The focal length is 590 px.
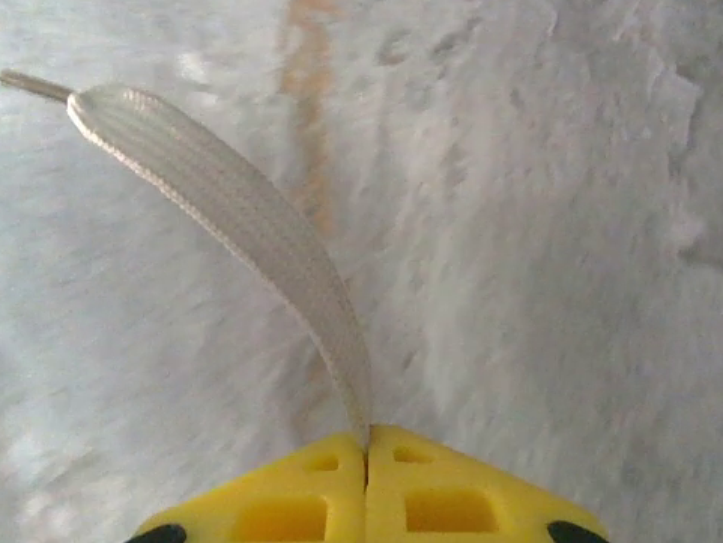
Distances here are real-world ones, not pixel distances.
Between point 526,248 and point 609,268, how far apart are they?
0.049ft

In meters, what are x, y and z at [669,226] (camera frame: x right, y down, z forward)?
(0.054, -0.008, 0.102)

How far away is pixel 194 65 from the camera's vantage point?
116mm

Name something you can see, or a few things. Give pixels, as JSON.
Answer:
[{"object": "lace", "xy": [238, 214]}]

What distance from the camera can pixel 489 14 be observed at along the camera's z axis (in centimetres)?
9.9

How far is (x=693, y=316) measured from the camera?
0.10m

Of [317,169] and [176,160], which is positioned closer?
[176,160]

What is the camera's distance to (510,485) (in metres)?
0.07

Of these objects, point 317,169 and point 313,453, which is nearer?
point 313,453

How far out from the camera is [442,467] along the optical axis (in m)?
0.08

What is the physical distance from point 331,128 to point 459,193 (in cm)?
2.8

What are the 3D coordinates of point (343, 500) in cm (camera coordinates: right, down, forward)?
(-0.2, 2.7, 7.1)

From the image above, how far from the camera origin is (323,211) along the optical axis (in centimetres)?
11.8

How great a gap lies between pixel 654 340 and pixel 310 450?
66mm

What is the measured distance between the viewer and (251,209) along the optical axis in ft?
0.27

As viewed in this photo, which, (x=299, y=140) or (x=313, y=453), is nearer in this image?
(x=313, y=453)

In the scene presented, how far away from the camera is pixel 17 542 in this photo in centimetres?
17.2
